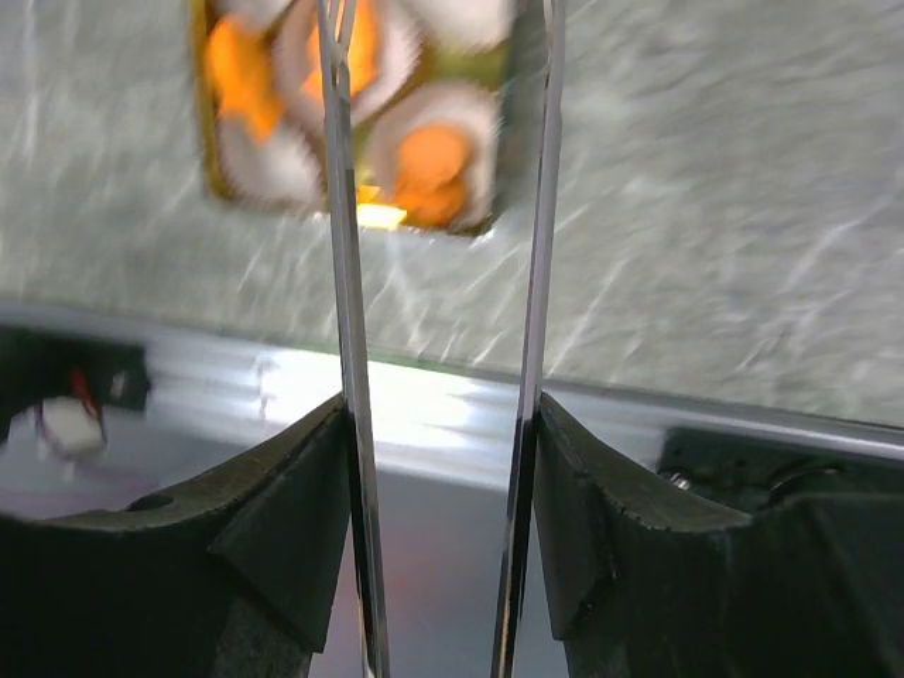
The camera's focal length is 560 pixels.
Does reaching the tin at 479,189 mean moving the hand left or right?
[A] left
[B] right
[B] right
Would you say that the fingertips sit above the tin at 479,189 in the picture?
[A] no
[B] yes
[A] no
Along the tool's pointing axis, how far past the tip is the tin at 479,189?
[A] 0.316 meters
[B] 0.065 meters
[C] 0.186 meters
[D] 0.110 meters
[C] 0.186 meters
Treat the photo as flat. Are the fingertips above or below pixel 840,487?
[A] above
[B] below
[A] above
